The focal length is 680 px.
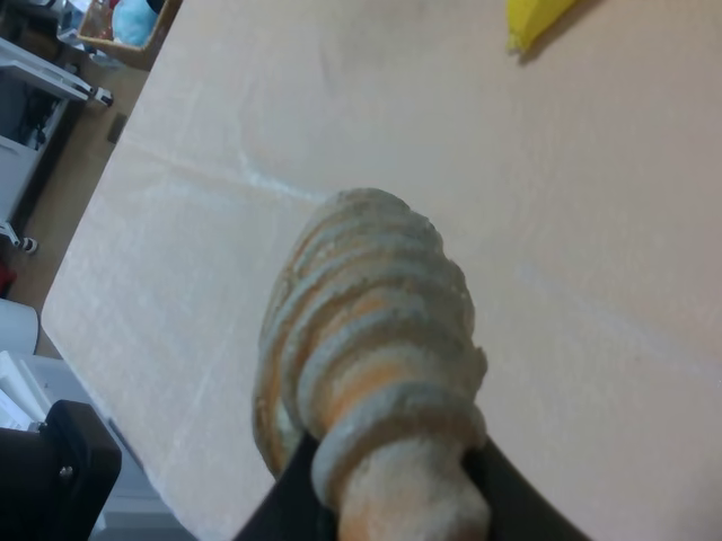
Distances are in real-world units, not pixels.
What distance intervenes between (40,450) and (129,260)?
0.633 ft

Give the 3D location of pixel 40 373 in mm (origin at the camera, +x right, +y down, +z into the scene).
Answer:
(-706, 219, 1522)

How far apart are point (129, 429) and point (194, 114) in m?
0.281

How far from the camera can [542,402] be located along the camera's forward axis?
0.317m

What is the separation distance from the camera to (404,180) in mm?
419

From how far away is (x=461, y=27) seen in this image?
0.424 metres

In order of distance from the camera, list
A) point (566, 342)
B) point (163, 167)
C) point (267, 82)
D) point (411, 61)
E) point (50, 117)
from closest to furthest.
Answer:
point (566, 342), point (411, 61), point (267, 82), point (163, 167), point (50, 117)

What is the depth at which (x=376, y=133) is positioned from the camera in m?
0.449

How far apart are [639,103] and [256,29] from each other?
36.5cm

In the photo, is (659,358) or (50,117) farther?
(50,117)

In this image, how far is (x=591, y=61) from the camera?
35.6 cm

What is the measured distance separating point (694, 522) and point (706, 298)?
0.696ft

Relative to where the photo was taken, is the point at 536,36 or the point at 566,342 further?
the point at 536,36

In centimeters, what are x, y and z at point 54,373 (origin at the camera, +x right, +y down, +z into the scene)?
(-68.7, 22.4, 155.3)

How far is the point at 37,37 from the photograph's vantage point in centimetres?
322.5

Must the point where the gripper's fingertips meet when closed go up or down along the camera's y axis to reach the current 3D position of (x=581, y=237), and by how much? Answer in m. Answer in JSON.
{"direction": "up", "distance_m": 0.049}

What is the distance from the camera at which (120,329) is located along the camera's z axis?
586 millimetres

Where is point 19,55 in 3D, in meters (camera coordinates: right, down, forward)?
(-1.448, -0.938, 2.933)

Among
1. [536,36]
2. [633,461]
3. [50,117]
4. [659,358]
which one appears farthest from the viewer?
[50,117]

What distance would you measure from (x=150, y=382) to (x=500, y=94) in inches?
13.32

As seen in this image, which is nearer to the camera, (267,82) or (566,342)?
(566,342)

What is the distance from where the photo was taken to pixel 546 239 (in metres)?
0.341

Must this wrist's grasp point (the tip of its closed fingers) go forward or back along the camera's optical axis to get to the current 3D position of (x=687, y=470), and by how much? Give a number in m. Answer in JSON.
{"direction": "back", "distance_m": 0.022}

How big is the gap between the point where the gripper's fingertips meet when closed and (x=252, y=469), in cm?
33.0

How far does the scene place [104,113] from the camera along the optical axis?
2924mm

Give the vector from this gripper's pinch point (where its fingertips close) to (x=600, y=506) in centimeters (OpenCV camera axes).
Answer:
(9.6, 6.6, 16.5)

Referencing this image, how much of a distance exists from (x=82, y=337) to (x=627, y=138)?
0.498m
